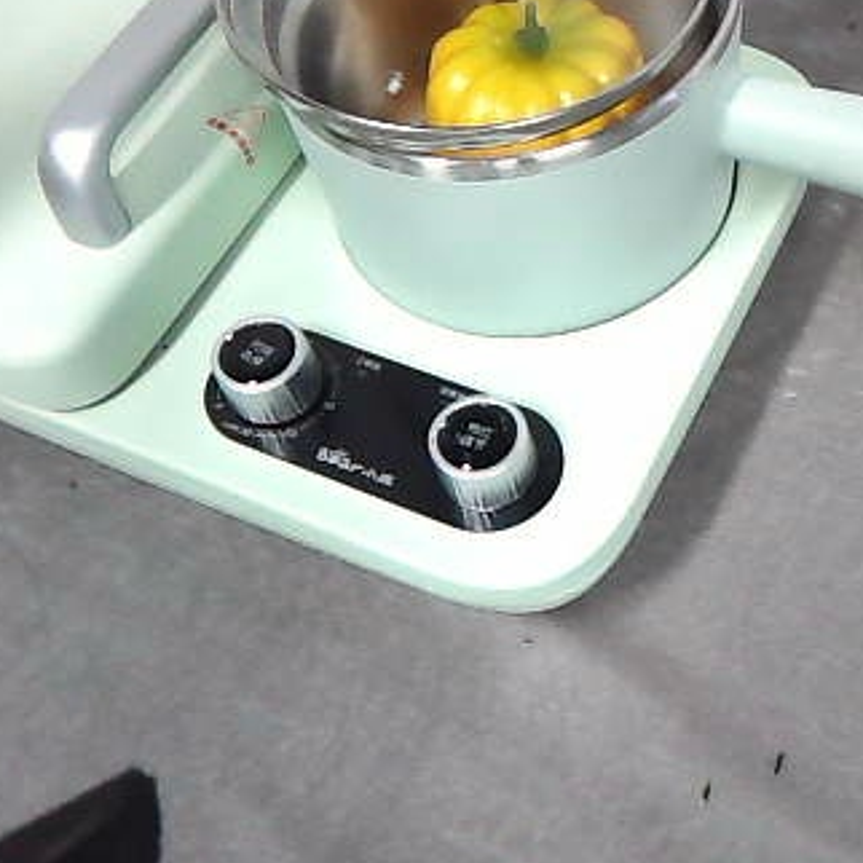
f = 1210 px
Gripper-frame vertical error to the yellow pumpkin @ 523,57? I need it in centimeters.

The gripper should go 6.8 cm up.

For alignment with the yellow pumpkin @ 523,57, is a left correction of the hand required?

yes

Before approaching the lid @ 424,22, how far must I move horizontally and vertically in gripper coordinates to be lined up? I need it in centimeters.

It's 6.6 cm left and 8.0 cm up.

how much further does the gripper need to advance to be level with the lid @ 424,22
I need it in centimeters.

Something like 37.9 cm.

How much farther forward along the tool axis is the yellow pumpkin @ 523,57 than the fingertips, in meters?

Approximately 0.346 m.

